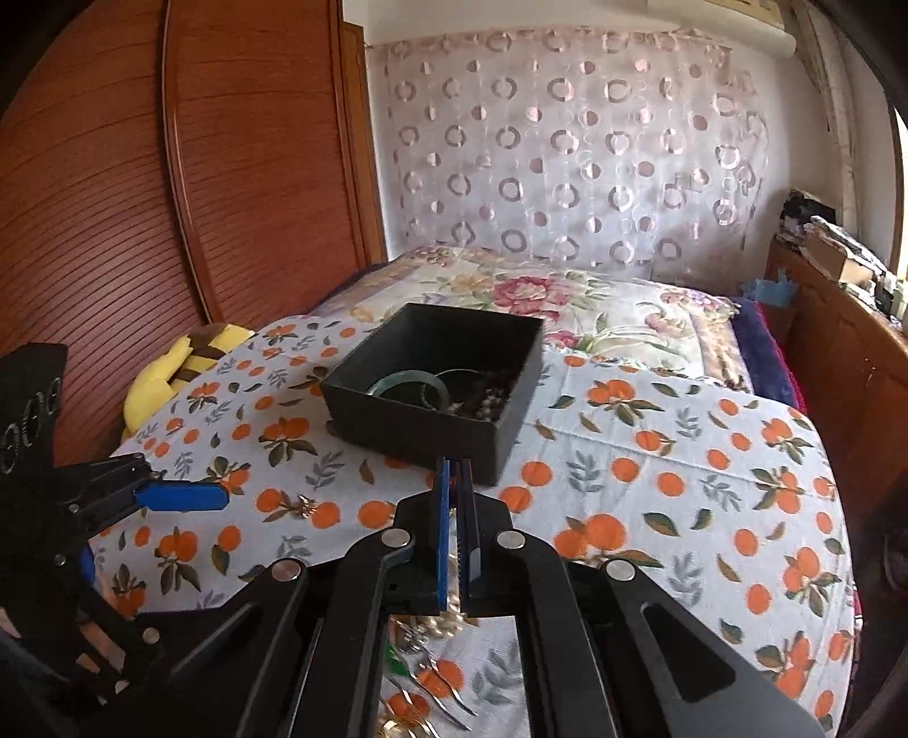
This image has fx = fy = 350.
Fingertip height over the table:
7.9 cm
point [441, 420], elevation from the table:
5.3 cm
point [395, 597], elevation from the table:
10.9 cm
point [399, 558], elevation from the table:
10.9 cm
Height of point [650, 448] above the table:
0.0 cm
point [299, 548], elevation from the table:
0.0 cm
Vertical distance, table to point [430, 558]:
10.6 cm
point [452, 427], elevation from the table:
4.9 cm
